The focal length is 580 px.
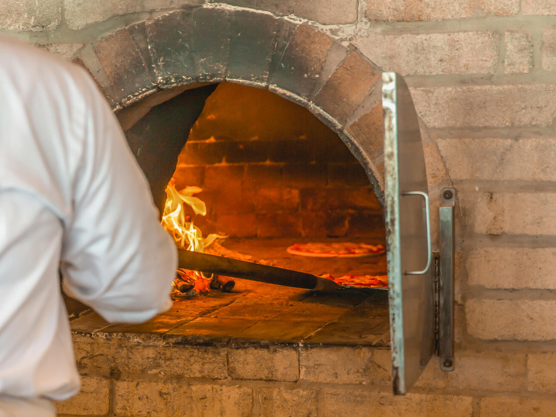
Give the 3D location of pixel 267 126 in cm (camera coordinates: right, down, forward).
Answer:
(-9, -69, 487)

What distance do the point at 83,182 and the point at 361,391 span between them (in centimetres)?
176

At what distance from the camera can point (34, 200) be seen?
0.93m

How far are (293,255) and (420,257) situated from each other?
2.55m

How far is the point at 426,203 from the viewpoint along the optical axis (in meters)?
1.96

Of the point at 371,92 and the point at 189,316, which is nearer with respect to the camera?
the point at 371,92

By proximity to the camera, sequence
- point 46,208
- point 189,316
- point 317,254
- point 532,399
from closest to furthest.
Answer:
1. point 46,208
2. point 532,399
3. point 189,316
4. point 317,254

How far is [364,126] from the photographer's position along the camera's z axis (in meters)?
2.35

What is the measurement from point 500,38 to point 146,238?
1789 millimetres

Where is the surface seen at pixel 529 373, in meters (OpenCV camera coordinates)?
(1.01, 0.66, 2.29)

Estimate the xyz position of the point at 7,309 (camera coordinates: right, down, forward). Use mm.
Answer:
(-424, 159, 917)

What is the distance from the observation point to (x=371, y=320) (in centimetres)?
285

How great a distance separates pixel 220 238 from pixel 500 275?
2994 millimetres

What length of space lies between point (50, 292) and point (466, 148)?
178 centimetres

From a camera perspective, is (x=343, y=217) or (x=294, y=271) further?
(x=343, y=217)

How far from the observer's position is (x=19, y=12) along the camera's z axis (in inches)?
107

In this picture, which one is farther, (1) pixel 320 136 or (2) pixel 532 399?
(1) pixel 320 136

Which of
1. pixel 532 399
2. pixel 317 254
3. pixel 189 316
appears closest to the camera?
pixel 532 399

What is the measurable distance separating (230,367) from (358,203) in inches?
99.3

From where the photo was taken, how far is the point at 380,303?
327 centimetres

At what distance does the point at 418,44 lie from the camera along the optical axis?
7.64ft

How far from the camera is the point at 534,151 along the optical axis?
2250 millimetres

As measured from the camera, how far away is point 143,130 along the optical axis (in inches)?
115
